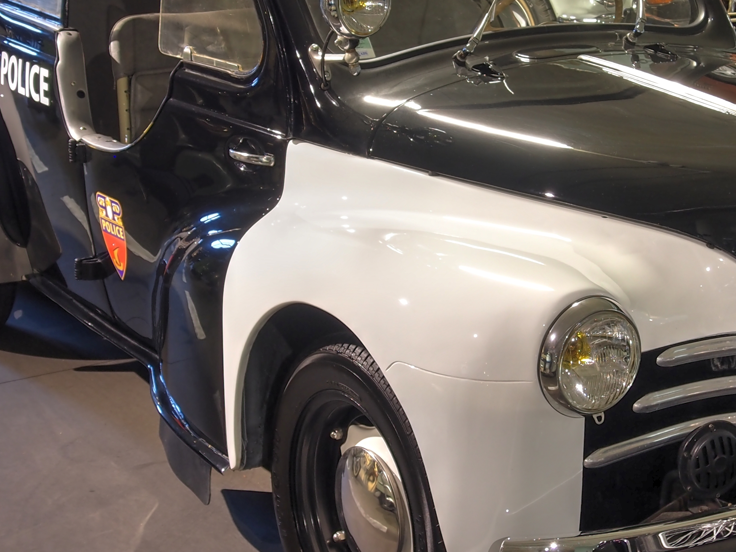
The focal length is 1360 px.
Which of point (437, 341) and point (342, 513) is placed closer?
point (437, 341)

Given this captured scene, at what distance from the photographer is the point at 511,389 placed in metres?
2.21

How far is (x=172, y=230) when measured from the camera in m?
3.17

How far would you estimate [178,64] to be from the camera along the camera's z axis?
325 centimetres

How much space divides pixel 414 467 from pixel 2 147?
1.99 m

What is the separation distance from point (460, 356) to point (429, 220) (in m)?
0.34

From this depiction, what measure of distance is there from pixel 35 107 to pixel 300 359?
4.39 ft

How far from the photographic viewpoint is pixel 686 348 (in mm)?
2328

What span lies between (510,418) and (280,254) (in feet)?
2.21

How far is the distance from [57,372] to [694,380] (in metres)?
2.38

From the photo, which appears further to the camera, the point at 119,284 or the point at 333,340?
the point at 119,284

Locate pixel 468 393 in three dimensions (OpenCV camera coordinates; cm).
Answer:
(17, 19, 224)

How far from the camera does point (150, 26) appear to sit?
3709 millimetres

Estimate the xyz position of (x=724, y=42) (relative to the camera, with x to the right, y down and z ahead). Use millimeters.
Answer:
(890, -583, 3302)

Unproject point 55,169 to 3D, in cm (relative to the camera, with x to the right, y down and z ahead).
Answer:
(-81, -28, 368)

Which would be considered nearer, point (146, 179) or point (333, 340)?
point (333, 340)

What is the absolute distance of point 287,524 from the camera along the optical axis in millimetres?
2861

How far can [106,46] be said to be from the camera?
3.87 meters

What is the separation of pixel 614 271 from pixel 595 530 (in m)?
0.44

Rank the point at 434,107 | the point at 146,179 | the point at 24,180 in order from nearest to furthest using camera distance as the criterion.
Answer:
the point at 434,107 < the point at 146,179 < the point at 24,180

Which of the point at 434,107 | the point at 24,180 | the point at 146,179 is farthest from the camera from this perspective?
the point at 24,180

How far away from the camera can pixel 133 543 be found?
3288 mm

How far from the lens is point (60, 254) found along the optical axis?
3832 mm
